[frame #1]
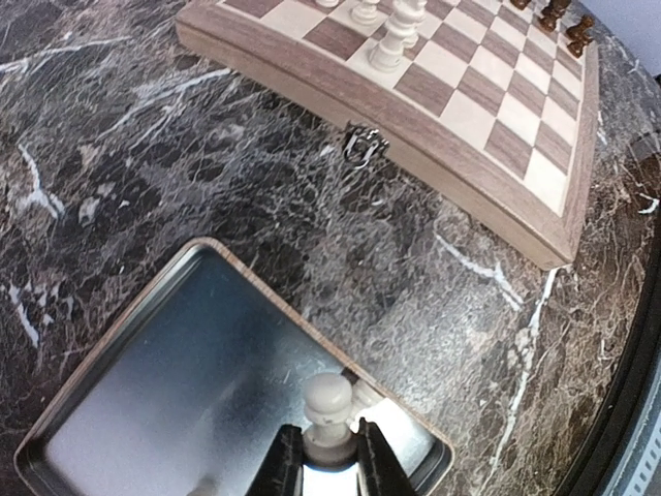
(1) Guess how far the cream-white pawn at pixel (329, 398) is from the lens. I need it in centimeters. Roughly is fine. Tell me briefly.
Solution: Estimated at 8 cm.
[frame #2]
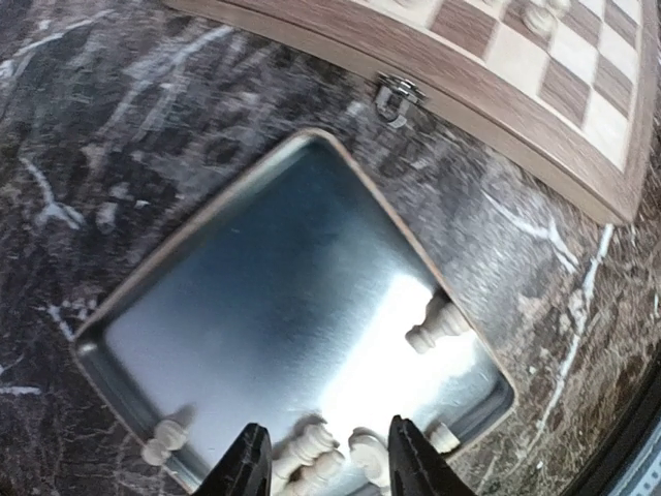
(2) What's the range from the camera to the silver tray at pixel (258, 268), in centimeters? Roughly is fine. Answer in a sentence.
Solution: That's 16 cm.
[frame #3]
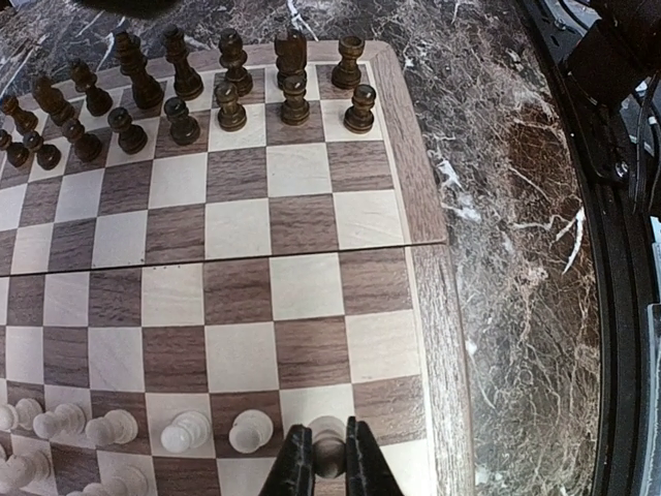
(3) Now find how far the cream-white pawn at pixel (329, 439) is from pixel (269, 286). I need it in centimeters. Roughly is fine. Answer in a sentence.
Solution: My estimate is 8 cm.
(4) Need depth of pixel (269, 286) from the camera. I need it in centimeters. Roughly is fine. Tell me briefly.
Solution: 15 cm.
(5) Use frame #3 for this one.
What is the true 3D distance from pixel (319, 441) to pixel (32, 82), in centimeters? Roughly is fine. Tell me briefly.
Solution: Just about 35 cm.
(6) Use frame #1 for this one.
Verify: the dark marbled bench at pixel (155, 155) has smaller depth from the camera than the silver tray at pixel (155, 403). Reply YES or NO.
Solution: NO
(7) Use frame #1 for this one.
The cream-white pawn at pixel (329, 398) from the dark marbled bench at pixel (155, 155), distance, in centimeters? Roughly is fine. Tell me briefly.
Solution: Straight line: 16 cm.
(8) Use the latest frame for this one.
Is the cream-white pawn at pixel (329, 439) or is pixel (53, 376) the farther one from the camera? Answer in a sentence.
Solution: Pixel (53, 376) is farther.
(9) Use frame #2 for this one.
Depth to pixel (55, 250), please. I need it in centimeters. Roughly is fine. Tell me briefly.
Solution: About 16 cm.
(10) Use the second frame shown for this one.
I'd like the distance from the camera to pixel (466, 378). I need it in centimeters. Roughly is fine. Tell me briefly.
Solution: 16 cm, roughly.
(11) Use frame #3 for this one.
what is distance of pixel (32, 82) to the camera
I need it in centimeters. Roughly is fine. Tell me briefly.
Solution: Depth: 22 cm.
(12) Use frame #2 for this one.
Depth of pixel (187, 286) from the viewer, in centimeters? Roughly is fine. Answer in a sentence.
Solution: That's 16 cm.
